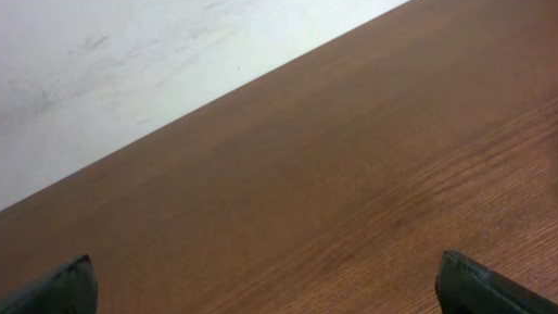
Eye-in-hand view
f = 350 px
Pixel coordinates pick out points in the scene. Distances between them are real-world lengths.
Q1. Point (x=98, y=110) and point (x=99, y=101): distance?
A1. 1.5 cm

Q2. In this image, is point (x=304, y=114) over 30 cm away from the camera?
A2. yes

Q3. I'd like the distance from the camera to point (x=99, y=101).
A3. 56.2 cm

